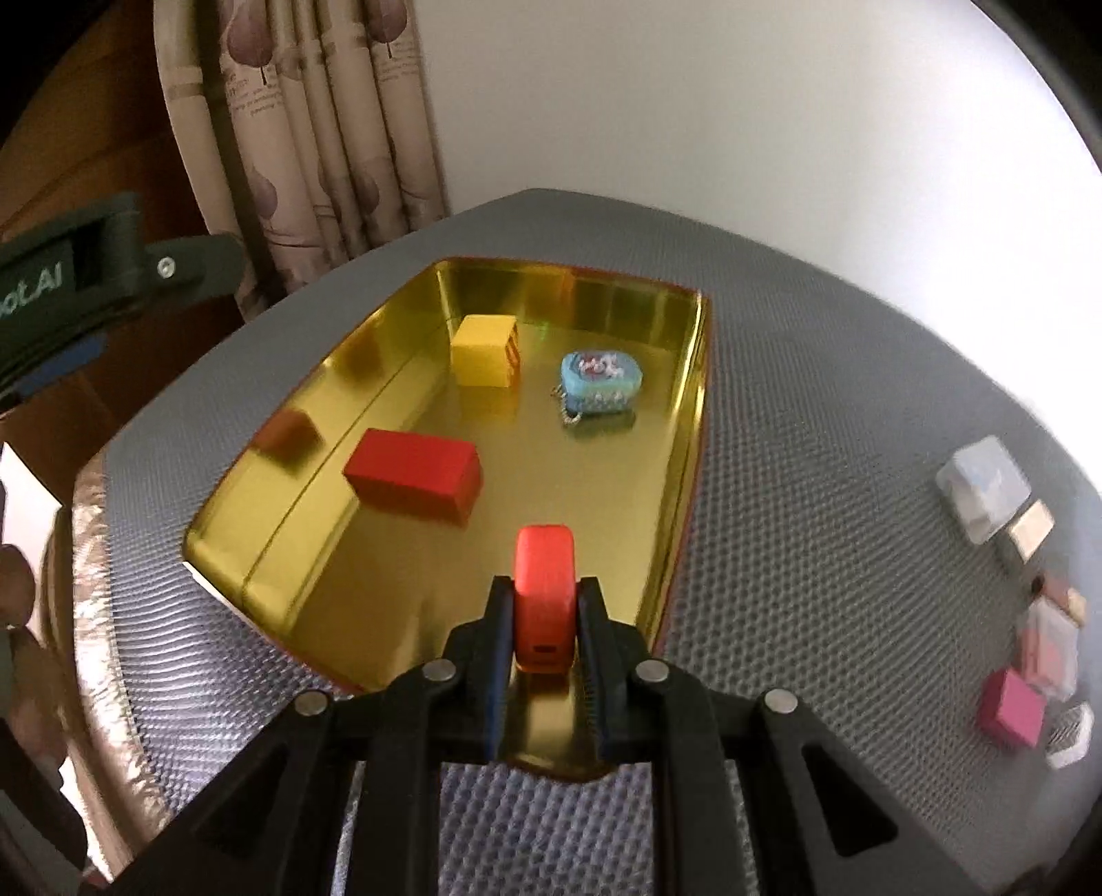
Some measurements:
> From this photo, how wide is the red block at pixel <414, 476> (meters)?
0.042 m
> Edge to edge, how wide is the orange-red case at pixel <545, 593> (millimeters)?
16 mm
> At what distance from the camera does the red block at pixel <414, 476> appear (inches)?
7.6 in
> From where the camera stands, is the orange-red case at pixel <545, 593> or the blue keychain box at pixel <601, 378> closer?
the orange-red case
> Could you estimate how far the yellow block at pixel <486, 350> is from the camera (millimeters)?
234 mm
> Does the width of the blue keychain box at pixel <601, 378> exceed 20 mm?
yes
